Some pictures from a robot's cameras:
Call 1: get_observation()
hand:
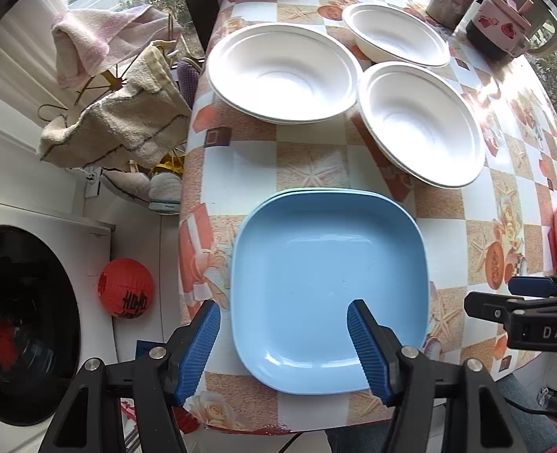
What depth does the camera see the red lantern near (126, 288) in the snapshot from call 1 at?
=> ~531 mm
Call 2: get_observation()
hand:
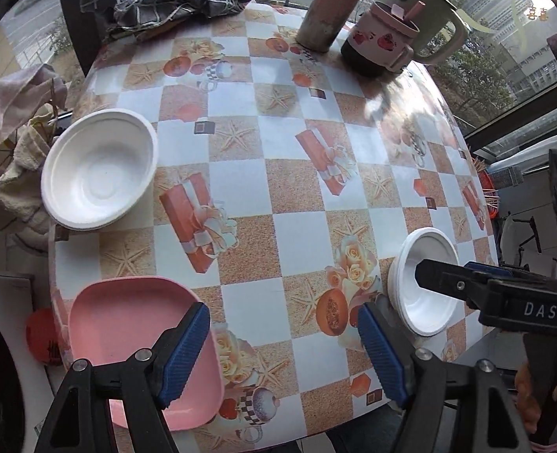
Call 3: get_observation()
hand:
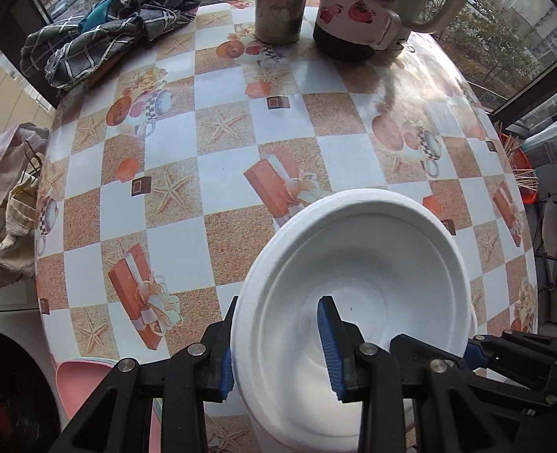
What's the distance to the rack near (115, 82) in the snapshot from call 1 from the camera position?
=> ~314 mm
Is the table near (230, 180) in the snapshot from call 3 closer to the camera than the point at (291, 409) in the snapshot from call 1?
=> Nope
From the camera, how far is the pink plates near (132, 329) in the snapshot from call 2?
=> ~171 mm
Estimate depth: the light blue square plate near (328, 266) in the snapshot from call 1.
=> ~171 mm
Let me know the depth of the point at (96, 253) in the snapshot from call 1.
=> ~582 mm
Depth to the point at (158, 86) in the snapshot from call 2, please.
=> ~242 mm
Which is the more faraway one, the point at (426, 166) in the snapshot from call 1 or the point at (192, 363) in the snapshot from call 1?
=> The point at (426, 166) in the snapshot from call 1
